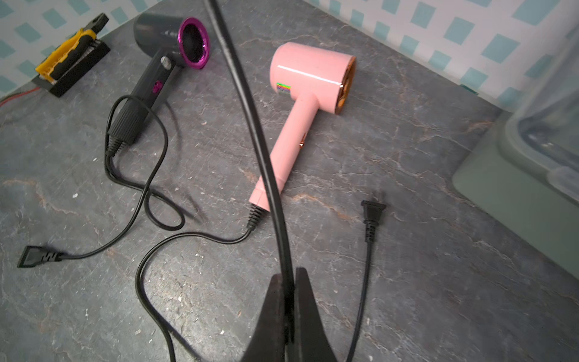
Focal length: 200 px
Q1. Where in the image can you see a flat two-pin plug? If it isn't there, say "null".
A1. column 373, row 210

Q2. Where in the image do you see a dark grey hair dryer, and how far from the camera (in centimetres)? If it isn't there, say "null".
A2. column 153, row 28, 34.7 cm

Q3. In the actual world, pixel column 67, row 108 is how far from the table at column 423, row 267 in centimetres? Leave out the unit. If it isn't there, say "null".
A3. 64.4

